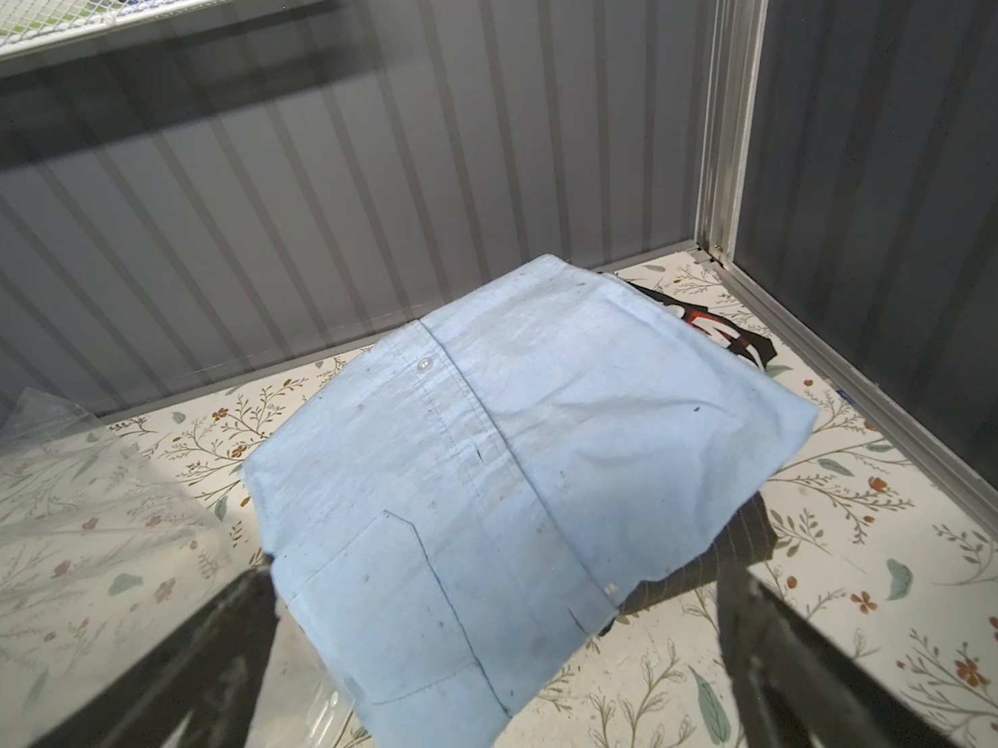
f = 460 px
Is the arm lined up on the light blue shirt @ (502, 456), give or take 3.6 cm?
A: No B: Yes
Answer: A
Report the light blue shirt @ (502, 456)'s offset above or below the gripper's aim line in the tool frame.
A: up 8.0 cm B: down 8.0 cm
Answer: B
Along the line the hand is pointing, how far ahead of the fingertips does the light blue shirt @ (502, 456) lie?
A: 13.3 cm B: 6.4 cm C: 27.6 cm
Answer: A
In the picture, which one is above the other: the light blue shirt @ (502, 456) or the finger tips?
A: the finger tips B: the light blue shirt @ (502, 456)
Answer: B
